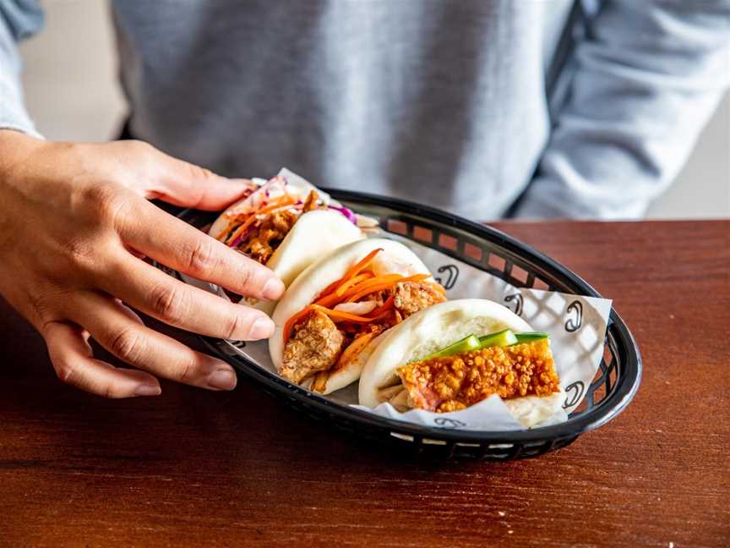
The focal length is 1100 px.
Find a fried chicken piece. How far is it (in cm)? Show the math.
Location: (481, 376)
Opposite edges: (405, 386), (553, 366)
Size in pixels = √((553 − 405)² + (386 − 366)²) = 149 px
Actual size ≈ 6.7 cm
Depth = focal length × actual size / size in pixels = 1100 × 6.7 / 149 = 49.5 cm
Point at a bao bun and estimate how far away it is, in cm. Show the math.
Location: (442, 336)
Opposite edges: (381, 342), (562, 393)
Size in pixels = √((562 − 381)² + (393 − 342)²) = 188 px
Actual size ≈ 8.7 cm
Depth = focal length × actual size / size in pixels = 1100 × 8.7 / 188 = 50.9 cm
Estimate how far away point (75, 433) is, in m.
0.525
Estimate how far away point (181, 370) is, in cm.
52.5
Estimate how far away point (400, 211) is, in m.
0.619
